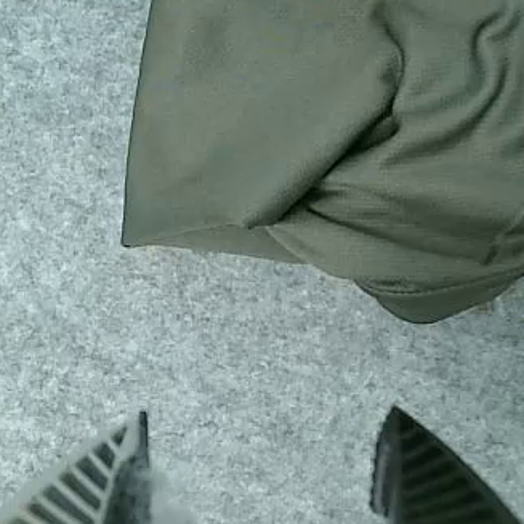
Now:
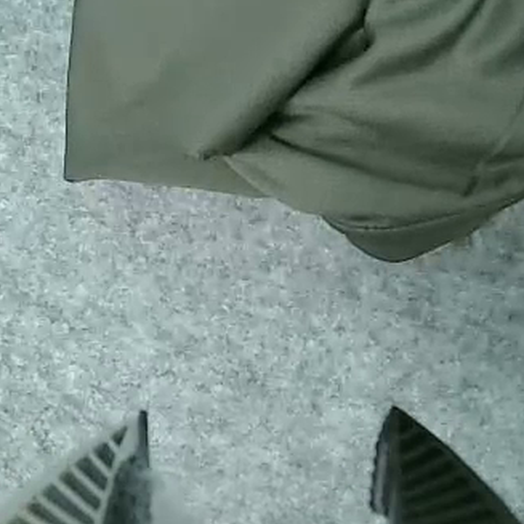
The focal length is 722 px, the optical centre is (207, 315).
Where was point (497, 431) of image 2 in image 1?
[522, 487]
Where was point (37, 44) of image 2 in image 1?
[101, 127]
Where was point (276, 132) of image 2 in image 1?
[313, 205]
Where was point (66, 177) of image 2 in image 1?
[123, 243]
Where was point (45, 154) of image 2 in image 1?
[104, 222]
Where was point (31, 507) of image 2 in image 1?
on the gripper
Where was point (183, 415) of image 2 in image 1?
[223, 464]
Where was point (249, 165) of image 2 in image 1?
[288, 235]
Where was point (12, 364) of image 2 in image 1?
[66, 412]
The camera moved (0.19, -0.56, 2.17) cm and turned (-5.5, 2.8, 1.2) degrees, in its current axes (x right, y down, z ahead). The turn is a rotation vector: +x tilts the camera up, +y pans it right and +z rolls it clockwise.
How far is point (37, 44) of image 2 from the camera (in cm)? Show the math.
Match in image 1: (101, 127)
Lens distortion: small
Without the rotation = (101, 127) rotated by (5.5, -2.8, -1.2) degrees = (56, 52)
Parallax in x = 56 − 37 = 19 px
Pixels from centre = 56 − 207 = -151 px
Depth = (focal length × move right − pixels from centre × move ahead) ÷ parallax = (722 × 0.19 − (-151) × 2.17) ÷ 19 = (137.18 − (-327.67)) ÷ 19 = 464.85 ÷ 19 = 24.5 cm
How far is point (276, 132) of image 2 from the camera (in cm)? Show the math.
Match in image 1: (313, 205)
Lens distortion: small
Without the rotation = (313, 205) rotated by (5.5, -2.8, -1.2) degrees = (276, 132)
Parallax in x = 276 − 276 = 0 px, too small to triangulate
Depth ≈ 21.1 cm
